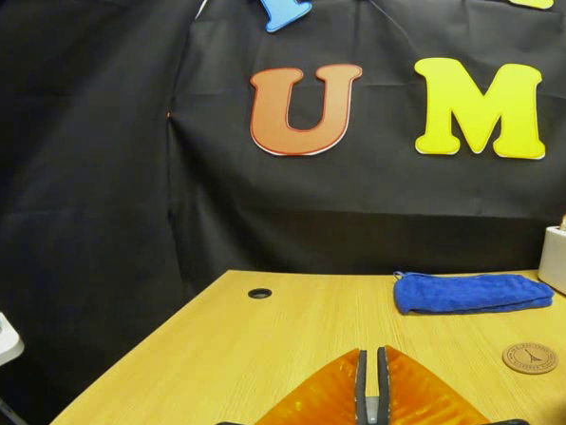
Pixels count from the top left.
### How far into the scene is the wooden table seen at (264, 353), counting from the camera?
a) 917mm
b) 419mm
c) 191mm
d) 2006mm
b)

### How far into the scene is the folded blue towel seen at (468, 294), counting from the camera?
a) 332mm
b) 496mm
b)

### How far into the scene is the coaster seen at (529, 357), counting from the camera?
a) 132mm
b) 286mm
b)

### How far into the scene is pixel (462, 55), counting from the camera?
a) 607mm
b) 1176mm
a)

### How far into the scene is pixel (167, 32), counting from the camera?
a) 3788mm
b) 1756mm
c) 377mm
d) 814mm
d)

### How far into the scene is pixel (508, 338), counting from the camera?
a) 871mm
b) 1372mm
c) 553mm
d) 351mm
d)

